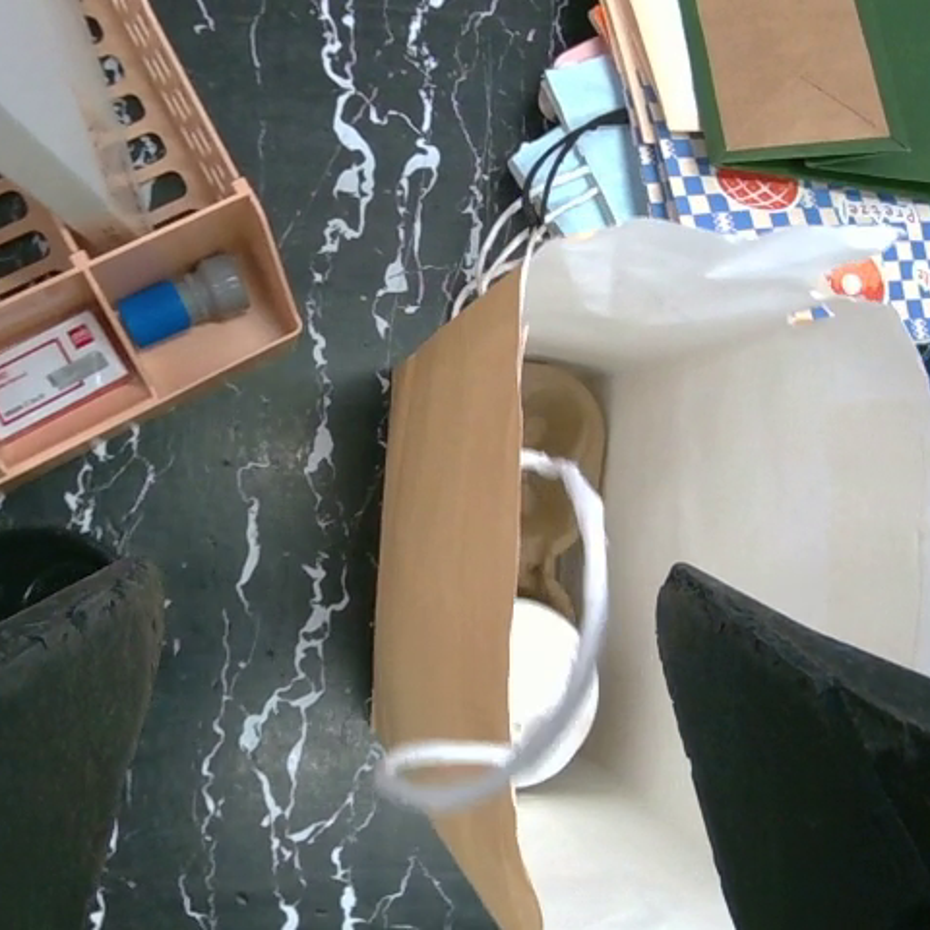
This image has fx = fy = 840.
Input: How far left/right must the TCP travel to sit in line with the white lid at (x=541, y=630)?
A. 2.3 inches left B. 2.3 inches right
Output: B.
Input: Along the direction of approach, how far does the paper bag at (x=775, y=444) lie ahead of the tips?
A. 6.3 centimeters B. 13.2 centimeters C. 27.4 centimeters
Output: B.
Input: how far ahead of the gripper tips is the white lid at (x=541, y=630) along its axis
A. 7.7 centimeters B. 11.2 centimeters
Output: B.
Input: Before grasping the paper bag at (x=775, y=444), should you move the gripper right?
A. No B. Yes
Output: B.
